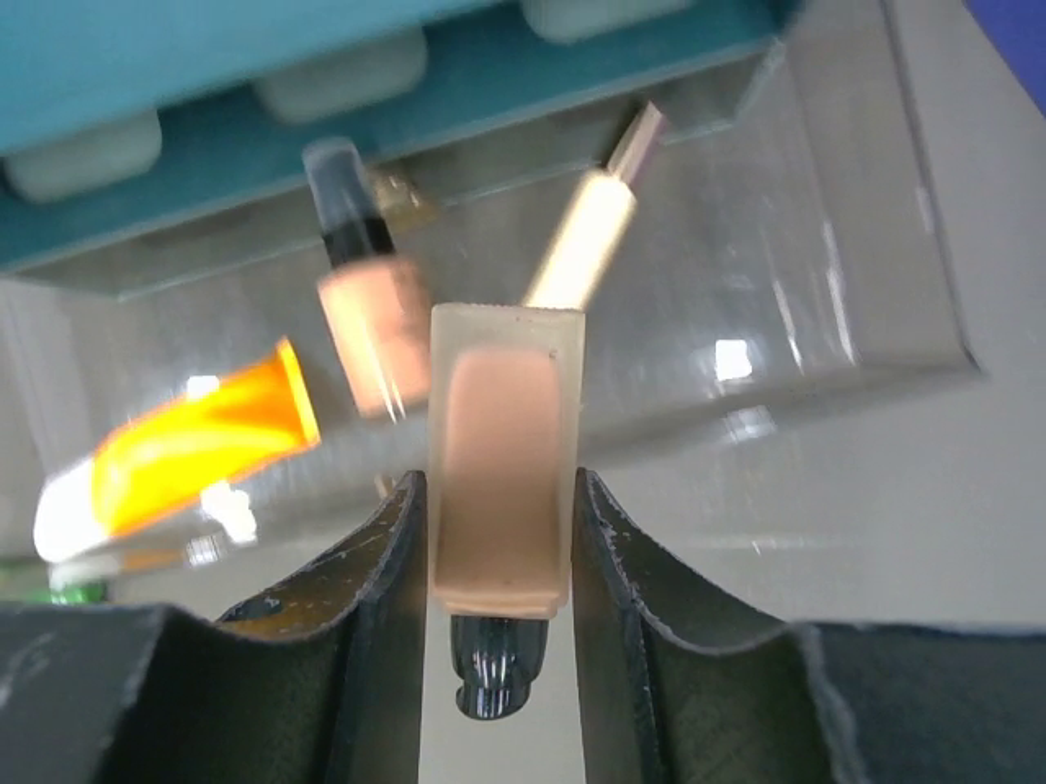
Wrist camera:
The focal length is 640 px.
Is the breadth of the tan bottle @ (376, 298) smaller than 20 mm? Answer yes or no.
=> no
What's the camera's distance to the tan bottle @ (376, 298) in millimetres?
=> 212 mm
